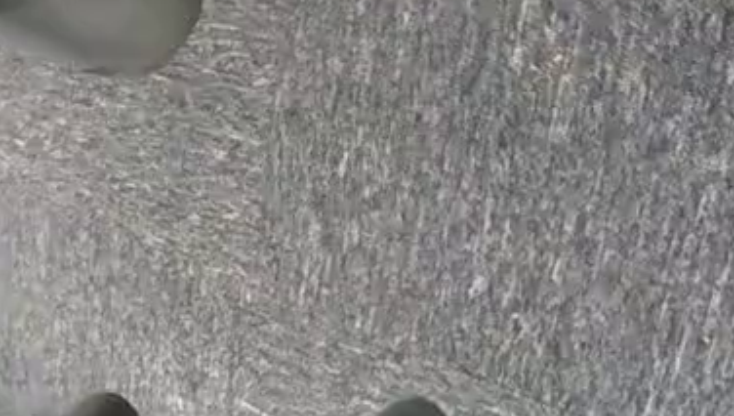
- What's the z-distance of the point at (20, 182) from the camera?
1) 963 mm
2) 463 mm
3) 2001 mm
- 1) 963 mm
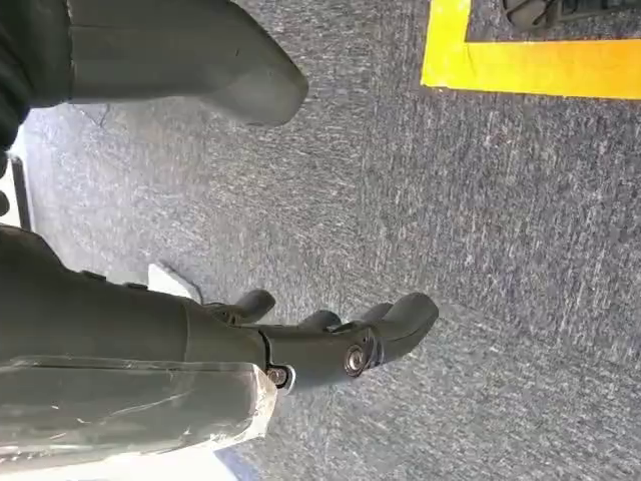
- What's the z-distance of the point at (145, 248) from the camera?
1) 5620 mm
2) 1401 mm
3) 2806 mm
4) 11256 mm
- 2) 1401 mm
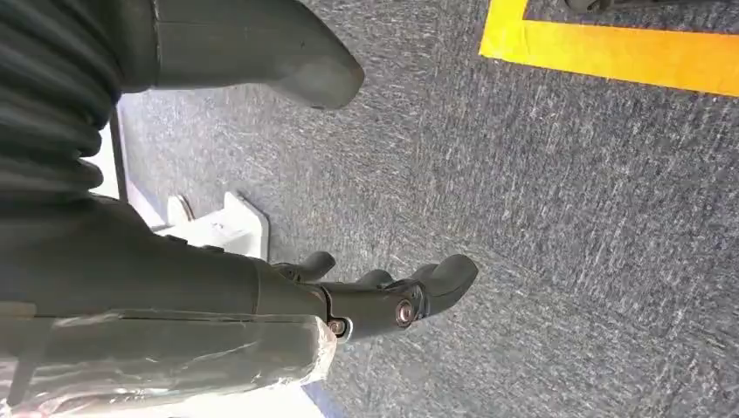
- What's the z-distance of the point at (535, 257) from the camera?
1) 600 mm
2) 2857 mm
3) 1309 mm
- 1) 600 mm
